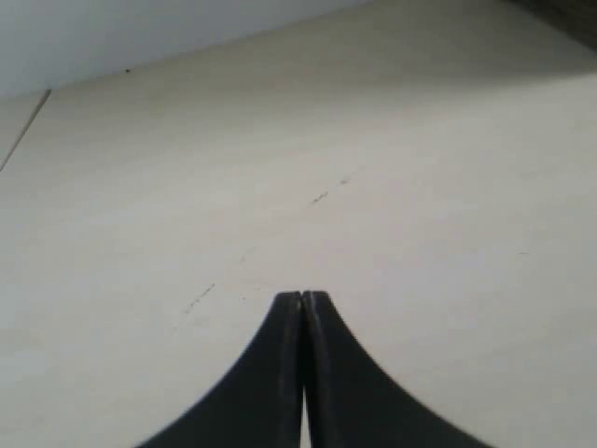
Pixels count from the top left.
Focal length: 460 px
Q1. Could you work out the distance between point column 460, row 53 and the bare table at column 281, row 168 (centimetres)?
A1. 23.2 cm

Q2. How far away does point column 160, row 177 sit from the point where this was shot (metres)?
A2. 0.444 m

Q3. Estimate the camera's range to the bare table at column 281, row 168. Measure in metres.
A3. 0.410 m

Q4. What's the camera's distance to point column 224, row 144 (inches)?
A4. 18.1 in

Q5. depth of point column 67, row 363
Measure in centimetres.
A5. 31.1 cm

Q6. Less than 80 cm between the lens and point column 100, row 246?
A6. yep

